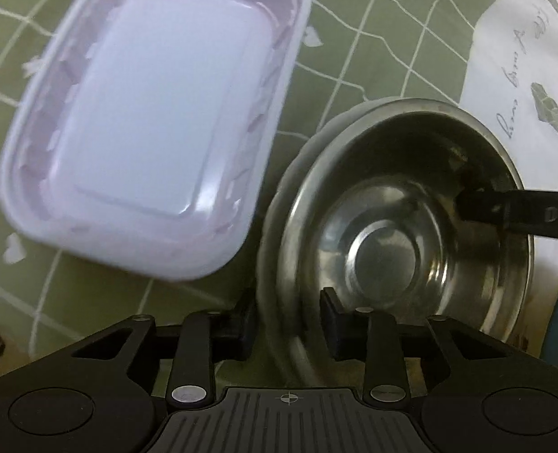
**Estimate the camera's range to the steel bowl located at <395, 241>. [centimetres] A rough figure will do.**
18

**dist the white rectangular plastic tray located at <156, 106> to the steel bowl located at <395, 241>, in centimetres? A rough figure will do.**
15

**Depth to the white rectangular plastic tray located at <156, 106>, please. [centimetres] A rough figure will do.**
16

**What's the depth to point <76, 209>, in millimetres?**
150

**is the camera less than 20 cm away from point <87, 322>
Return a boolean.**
true

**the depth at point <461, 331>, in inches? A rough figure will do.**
3

